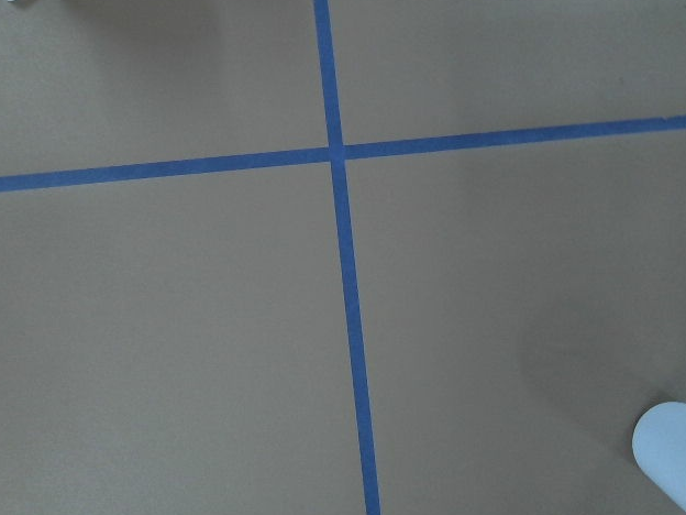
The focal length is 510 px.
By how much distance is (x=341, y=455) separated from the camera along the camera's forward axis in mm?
350

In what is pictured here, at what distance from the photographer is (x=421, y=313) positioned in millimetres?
353

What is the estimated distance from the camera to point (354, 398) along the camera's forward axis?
0.351 m

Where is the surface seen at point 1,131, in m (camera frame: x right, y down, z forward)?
(-0.226, -0.083, 0.337)

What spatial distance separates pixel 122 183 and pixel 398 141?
188 mm

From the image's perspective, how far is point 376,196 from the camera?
0.350 meters

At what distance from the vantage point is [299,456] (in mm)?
349

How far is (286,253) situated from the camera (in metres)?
0.347

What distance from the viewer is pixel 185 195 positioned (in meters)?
0.343

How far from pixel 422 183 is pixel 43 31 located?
0.272 m

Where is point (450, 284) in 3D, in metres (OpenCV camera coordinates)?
(0.074, 0.019, 0.354)

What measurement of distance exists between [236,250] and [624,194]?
0.273 meters

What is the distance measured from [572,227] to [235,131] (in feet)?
0.792

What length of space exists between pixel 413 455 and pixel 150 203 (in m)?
0.248

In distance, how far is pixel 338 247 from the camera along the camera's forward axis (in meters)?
0.349

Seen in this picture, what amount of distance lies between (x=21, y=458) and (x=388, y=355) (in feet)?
0.838

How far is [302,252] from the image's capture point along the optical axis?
0.348m

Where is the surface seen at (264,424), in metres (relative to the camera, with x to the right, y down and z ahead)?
(-0.053, 0.113, 0.347)
